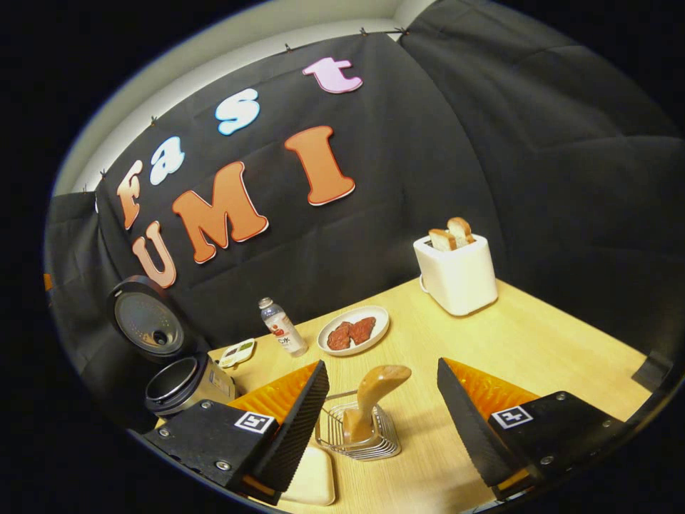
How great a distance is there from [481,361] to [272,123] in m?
0.959

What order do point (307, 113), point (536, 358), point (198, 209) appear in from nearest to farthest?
point (536, 358) → point (307, 113) → point (198, 209)

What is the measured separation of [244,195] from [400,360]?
73.5 cm

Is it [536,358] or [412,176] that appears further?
[412,176]

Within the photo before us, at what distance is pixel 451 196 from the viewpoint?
711 mm

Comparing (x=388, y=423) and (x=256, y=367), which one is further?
(x=256, y=367)

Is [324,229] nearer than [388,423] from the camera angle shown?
No

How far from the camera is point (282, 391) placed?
10.3cm

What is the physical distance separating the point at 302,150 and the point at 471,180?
607 millimetres

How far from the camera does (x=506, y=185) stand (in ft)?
1.897

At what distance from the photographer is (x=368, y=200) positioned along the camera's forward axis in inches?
28.81

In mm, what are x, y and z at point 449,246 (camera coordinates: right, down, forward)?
(203, -23, 400)

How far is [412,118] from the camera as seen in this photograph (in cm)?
64.3

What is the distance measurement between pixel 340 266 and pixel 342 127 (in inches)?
21.84

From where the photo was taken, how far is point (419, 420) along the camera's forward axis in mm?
228

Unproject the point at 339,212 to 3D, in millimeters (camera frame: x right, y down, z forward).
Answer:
(-13, -166, 744)

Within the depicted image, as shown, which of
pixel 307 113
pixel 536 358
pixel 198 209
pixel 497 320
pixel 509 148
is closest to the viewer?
pixel 536 358

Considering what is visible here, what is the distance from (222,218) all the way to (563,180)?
1089mm

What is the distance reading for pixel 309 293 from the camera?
812 mm

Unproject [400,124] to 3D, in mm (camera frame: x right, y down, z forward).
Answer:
(180, -526, 653)

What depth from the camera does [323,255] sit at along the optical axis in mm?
779

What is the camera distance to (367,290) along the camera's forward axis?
2.650 feet

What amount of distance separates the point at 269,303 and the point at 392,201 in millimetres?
522
